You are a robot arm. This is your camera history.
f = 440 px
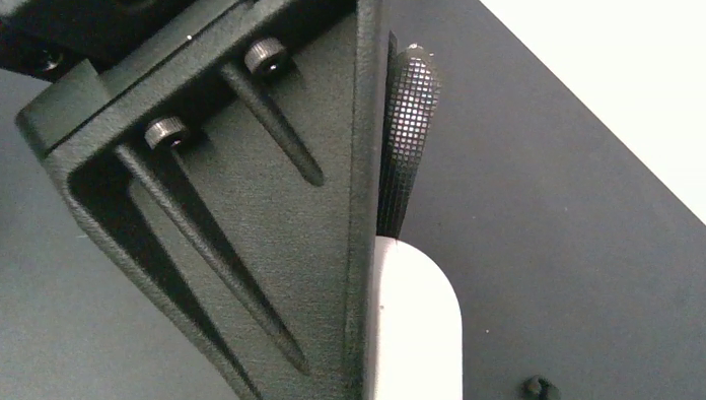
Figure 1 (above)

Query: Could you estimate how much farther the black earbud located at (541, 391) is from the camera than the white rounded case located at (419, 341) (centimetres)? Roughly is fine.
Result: 25
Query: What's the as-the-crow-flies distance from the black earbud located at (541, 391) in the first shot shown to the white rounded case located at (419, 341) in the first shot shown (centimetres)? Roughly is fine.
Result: 31
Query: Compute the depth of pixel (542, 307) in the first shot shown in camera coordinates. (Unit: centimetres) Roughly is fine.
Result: 40
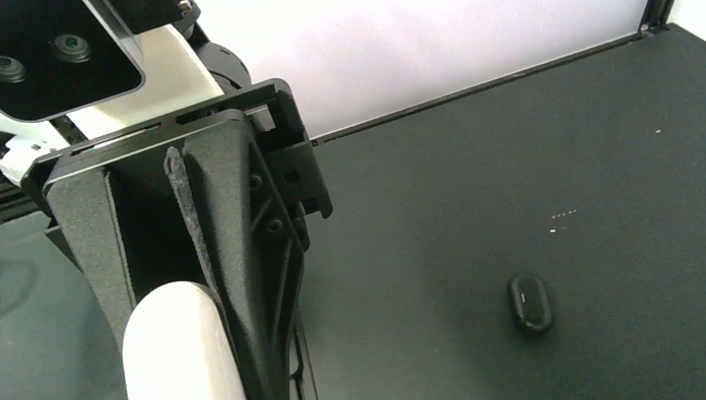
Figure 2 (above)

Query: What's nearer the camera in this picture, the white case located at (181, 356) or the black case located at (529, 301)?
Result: white case
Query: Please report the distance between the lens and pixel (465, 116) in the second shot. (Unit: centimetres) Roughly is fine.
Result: 66
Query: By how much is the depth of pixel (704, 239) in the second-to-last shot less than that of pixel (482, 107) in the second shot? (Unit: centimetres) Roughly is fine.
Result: 15
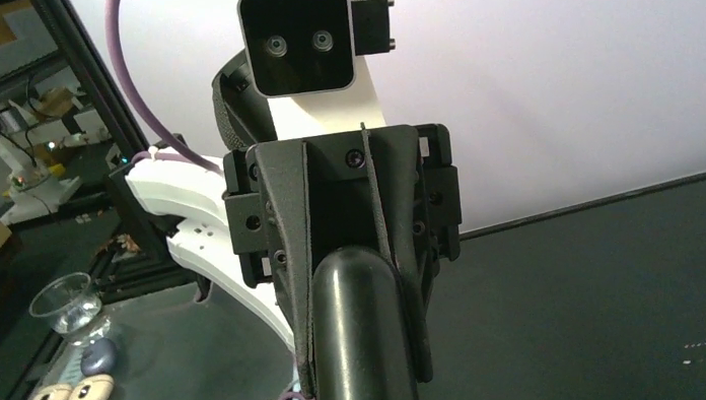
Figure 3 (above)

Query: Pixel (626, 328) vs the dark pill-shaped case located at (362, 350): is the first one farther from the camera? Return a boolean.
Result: True
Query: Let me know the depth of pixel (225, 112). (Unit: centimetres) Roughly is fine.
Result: 24
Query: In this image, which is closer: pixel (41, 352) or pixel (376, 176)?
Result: pixel (376, 176)
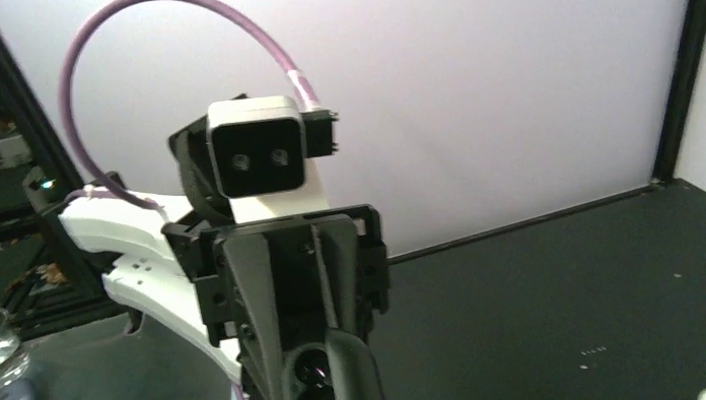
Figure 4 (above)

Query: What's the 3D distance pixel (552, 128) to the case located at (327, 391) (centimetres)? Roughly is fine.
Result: 73
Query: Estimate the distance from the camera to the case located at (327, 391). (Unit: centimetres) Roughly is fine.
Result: 17
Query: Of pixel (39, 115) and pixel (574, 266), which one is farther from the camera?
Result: pixel (574, 266)
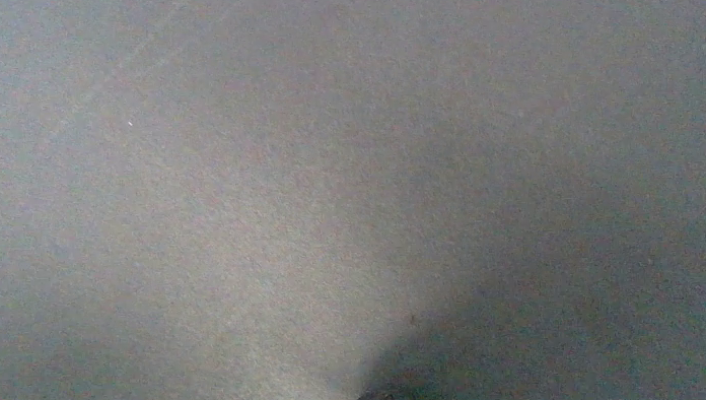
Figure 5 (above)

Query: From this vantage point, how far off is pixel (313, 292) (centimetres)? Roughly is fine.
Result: 13
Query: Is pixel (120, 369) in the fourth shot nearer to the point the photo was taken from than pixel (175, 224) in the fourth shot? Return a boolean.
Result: False
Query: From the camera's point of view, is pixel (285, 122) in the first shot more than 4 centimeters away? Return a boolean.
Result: True
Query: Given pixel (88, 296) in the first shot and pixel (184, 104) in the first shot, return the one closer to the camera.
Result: pixel (184, 104) in the first shot
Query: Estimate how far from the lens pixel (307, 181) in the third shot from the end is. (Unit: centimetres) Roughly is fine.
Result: 16
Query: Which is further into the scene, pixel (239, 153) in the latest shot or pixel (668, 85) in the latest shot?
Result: pixel (239, 153) in the latest shot
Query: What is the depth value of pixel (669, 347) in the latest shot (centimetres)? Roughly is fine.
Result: 11
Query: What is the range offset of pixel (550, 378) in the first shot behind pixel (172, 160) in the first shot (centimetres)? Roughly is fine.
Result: 29
